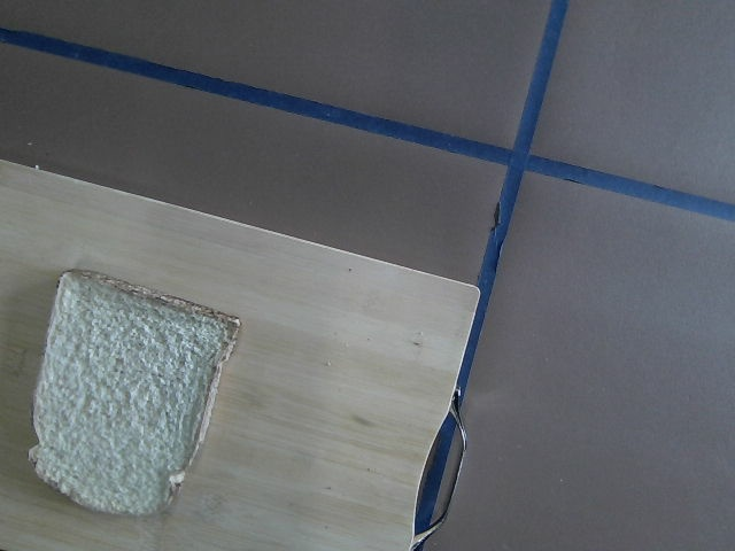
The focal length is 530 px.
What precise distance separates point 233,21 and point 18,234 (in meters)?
0.20

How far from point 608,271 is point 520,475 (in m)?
0.14

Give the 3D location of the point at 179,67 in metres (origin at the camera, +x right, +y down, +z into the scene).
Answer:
(-0.122, -0.134, 0.343)

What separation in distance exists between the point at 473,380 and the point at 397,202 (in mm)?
126

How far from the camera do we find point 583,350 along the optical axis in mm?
346

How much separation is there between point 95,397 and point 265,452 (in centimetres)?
11.4

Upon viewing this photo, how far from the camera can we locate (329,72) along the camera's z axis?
1.121 ft

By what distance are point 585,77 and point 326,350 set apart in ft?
0.79

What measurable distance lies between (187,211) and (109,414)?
139 millimetres

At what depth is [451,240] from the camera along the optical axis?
34.4cm

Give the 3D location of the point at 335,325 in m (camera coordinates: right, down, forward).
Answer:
(-0.021, 0.033, 0.338)

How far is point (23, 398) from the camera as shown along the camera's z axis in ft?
1.13

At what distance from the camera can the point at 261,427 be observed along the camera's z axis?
33.9 cm

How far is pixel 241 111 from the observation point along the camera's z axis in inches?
13.51

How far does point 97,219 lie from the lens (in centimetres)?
33.9

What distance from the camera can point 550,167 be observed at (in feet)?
1.12

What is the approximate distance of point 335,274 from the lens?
0.34m

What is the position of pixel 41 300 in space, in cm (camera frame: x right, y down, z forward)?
(-21.1, 1.7, 34.1)
